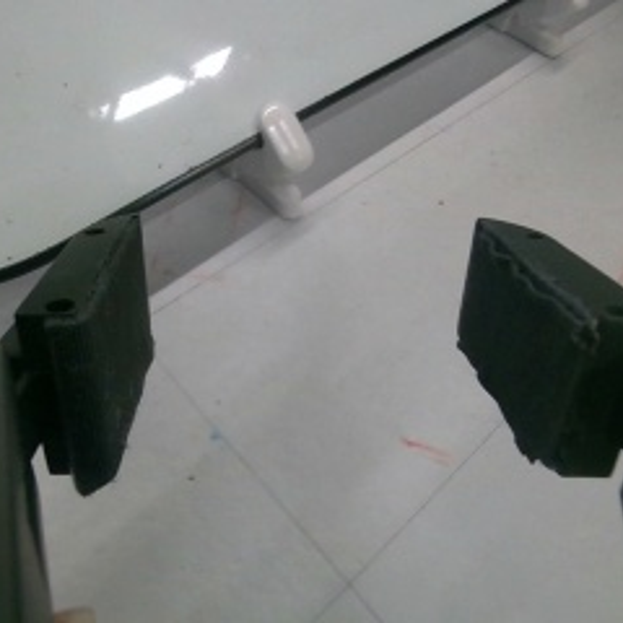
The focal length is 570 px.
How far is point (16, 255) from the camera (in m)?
0.14
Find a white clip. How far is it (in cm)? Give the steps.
Position in the image: (266, 175)
Edge pixels: (268, 203), (288, 106)
Size in the image = sqrt((288 - 268)^2 + (203 - 106)^2) = 99 px
Real size: about 3.3 cm
Depth = focal length * real size / size in the image = 570 * 3.3 / 99 = 19.0 cm
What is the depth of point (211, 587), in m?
0.13
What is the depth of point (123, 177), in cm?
15.3
